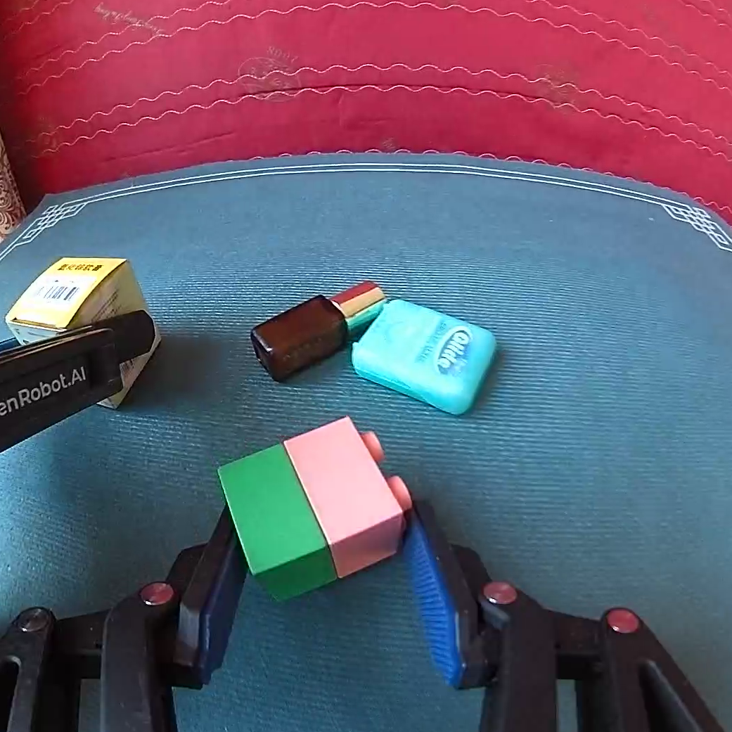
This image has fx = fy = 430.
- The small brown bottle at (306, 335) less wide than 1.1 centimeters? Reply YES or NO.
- NO
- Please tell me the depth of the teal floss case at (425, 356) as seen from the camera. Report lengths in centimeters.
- about 15.6 centimeters
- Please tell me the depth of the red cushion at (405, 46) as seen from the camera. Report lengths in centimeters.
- about 32.4 centimeters
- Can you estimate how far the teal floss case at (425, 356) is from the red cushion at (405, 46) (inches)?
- about 15.2 inches
